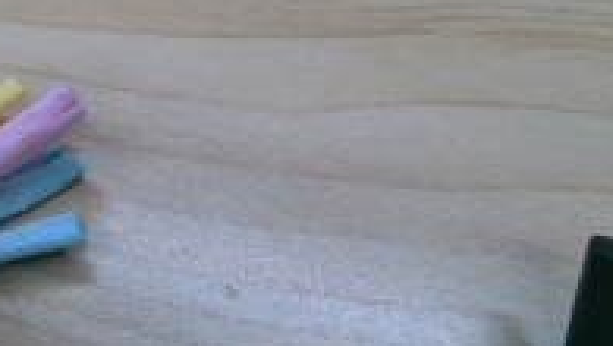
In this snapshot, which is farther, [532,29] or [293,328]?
[532,29]

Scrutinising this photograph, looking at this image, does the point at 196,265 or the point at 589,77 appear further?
the point at 589,77

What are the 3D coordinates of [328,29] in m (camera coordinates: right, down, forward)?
(0.003, -0.026, 0.131)

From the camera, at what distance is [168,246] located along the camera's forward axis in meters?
0.103

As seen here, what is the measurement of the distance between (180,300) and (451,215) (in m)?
0.045

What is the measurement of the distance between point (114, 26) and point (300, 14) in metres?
0.034

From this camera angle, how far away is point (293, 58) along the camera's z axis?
126mm

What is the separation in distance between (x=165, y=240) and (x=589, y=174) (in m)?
0.071

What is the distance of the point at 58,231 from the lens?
95 millimetres

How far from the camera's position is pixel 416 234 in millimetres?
112

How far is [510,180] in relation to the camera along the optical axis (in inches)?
4.73

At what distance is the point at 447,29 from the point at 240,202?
0.054 m

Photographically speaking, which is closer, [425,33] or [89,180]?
[89,180]

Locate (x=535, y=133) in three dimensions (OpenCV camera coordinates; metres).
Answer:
(0.038, -0.006, 0.126)

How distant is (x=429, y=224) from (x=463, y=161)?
14 mm

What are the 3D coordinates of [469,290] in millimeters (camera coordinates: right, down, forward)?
(24, 18, 108)

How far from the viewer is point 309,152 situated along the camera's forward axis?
0.117 metres

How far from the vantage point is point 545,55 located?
0.136 meters

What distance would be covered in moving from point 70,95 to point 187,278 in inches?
1.26

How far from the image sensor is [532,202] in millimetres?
118

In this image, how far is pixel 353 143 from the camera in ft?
0.390
